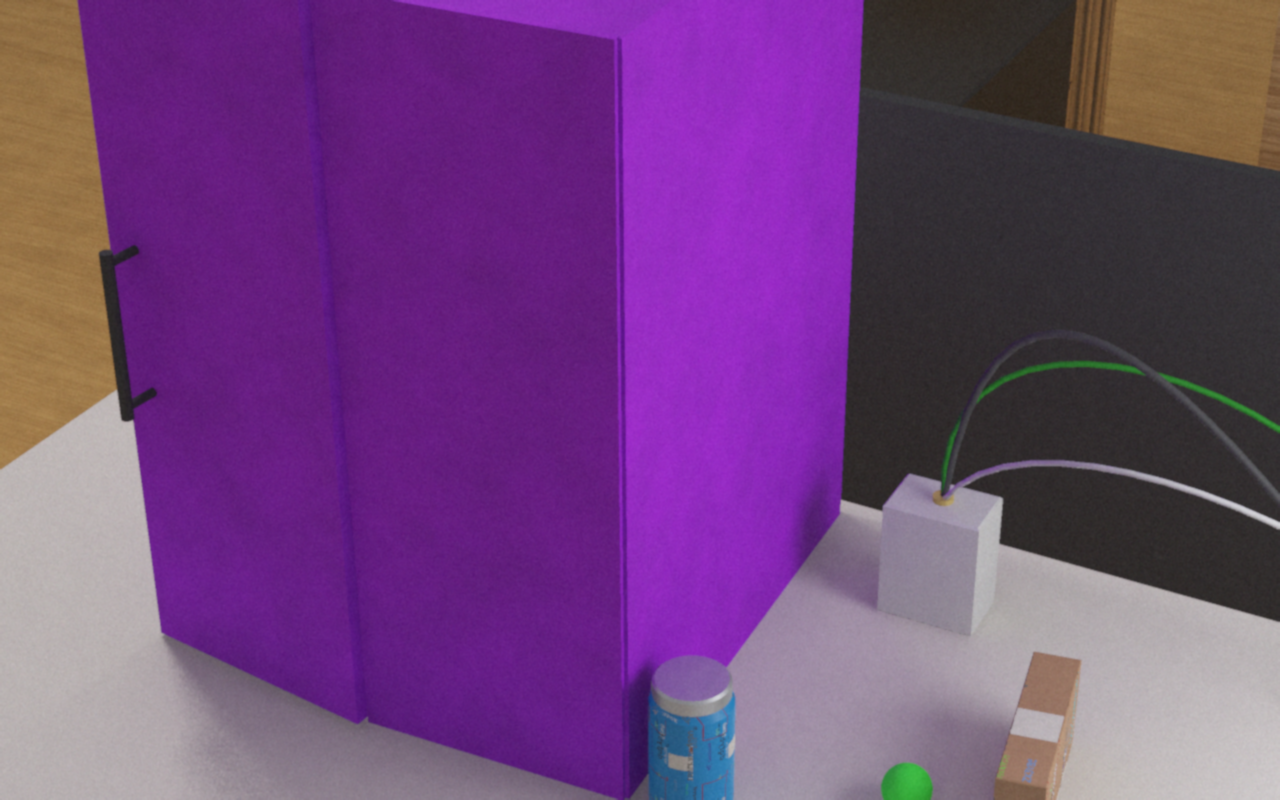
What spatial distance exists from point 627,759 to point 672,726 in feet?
0.245

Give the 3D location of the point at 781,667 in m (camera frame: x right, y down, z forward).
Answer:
(0.119, 0.225, 1.997)

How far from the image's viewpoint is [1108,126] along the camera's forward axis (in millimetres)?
4643

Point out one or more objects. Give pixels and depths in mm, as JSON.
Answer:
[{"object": "box", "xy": [1040, 731], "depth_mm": 1790}]

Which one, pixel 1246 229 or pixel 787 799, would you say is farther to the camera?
pixel 1246 229

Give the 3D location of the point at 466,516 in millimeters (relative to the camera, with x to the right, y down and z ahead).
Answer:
(-130, 87, 1781)

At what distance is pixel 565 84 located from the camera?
1.562 meters

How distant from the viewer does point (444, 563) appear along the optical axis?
71.42 inches

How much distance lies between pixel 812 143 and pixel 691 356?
24.6 cm

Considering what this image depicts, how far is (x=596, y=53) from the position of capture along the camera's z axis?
1.540 metres

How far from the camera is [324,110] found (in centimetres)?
166.0

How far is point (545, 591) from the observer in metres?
1.782

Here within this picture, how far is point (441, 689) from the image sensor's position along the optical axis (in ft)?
6.169

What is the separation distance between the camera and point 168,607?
2.016 meters

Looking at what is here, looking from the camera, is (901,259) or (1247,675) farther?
(901,259)

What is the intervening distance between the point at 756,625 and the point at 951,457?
224mm

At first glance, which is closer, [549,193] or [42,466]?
[549,193]

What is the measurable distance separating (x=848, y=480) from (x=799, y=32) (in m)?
0.803
